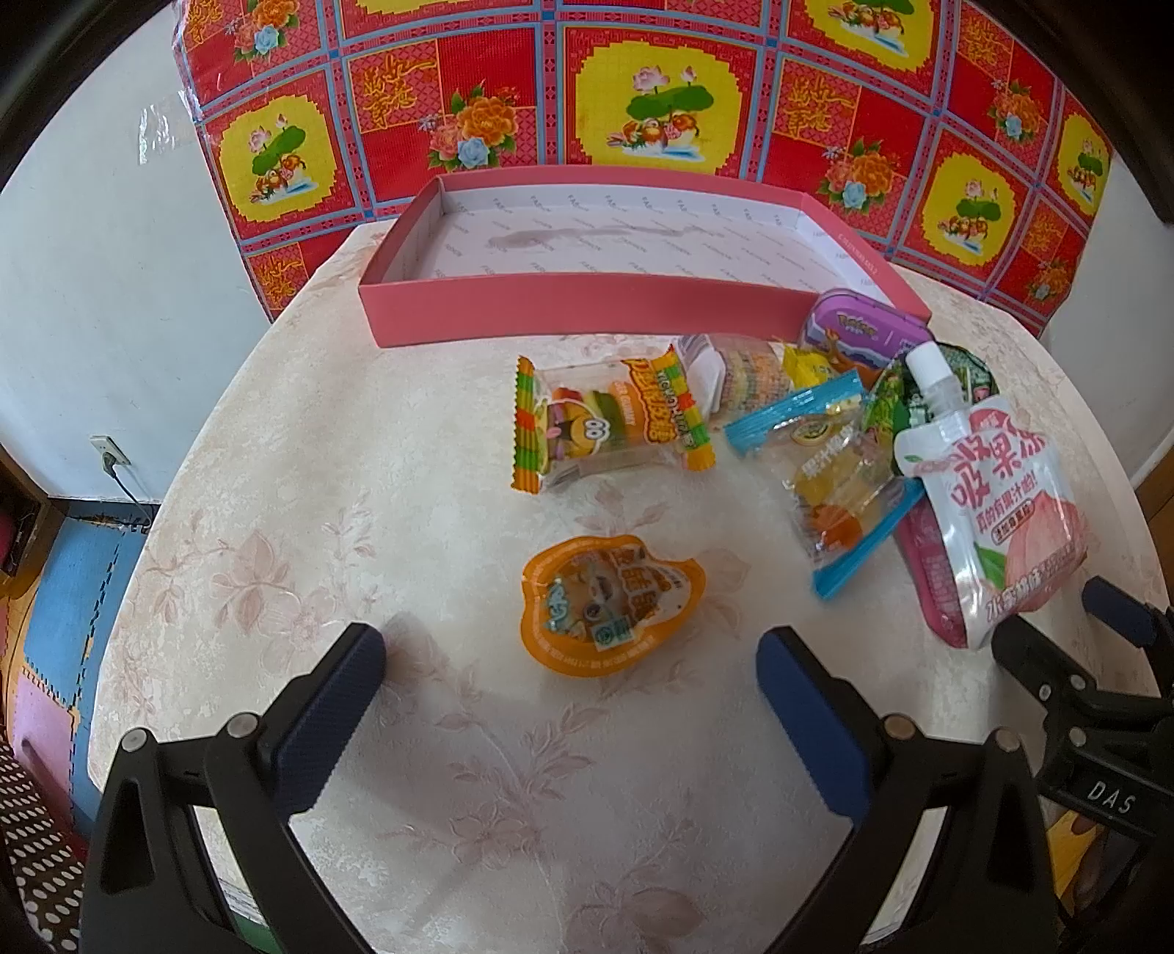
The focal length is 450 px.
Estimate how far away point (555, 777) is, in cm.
9.5
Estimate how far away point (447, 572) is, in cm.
12.6
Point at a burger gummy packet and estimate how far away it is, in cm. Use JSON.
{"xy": [625, 412], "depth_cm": 13.2}
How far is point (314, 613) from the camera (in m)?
0.116
